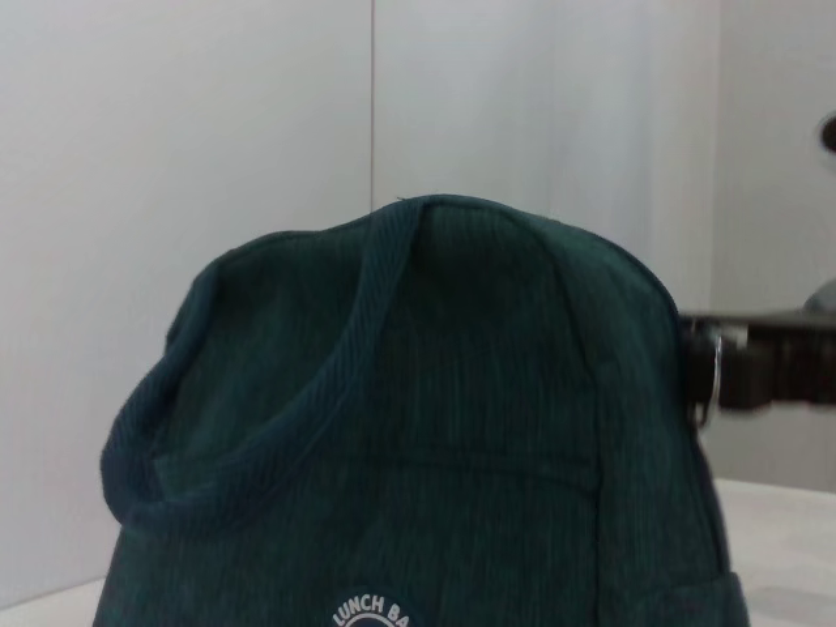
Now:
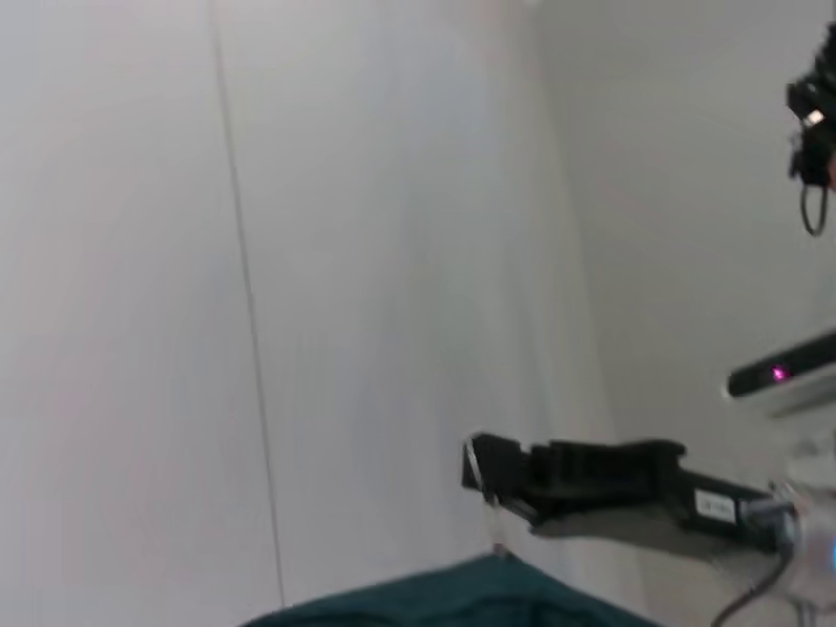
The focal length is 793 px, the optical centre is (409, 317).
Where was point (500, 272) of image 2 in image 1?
[634, 60]
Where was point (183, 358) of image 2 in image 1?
[308, 80]
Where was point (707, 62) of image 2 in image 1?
out of view
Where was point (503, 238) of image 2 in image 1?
[644, 24]
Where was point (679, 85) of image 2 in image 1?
out of view
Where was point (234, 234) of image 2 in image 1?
out of view
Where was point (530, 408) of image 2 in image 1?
[636, 208]
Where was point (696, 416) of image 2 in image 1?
[808, 247]
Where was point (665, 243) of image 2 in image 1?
[820, 58]
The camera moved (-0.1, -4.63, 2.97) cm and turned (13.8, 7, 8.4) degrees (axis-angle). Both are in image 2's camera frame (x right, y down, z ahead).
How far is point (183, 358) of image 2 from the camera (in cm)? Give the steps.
In image 1: (308, 80)
Lens distortion: small
With the camera's turn undone = (308, 80) rotated by (-13.8, -7, -8.4) degrees = (194, 298)
Shift in y = 298 - 358 = -60 px
Pixels from centre = 298 - 317 = -19 px
Depth = (focal length * move down - pixels from centre * move ahead) / shift = (793 * (-4.63) - (-19) * 2.97) / (-60) = (-3671.59 - (-56.43)) / (-60) = -3615.16 / (-60) = 60.3 cm
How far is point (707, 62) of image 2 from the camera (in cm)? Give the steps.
In image 1: out of view, so can't triangulate
Depth ~ 164.5 cm
